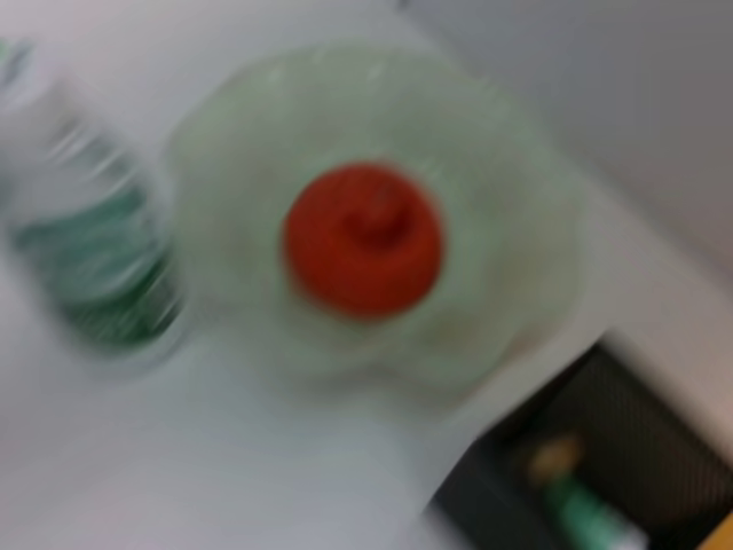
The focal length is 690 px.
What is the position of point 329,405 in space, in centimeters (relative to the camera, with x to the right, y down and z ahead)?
(-2.2, 6.3, 34.1)

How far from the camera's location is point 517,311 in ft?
1.24

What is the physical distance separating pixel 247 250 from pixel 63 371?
0.11 metres

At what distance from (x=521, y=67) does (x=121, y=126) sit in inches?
9.95

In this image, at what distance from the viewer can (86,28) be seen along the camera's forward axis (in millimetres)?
455

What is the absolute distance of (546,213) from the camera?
0.41m

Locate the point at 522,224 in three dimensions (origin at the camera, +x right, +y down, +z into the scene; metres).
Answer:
(0.087, -0.031, 0.406)

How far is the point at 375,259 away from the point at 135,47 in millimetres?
233

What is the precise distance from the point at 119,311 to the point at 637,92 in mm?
300

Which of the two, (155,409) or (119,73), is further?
(119,73)

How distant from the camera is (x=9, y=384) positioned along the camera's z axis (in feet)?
1.08

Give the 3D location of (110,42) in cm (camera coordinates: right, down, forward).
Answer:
(-17.0, -15.0, 45.1)

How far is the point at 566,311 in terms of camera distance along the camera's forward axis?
14.96 inches

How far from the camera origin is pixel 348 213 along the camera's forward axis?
0.34 metres

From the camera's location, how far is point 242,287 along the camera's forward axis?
14.53 inches

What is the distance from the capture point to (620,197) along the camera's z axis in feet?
1.41

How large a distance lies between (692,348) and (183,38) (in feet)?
1.20

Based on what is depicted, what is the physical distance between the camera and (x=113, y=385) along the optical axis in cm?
33.5

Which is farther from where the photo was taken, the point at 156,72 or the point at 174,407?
the point at 156,72

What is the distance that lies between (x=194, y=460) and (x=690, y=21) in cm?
32.1
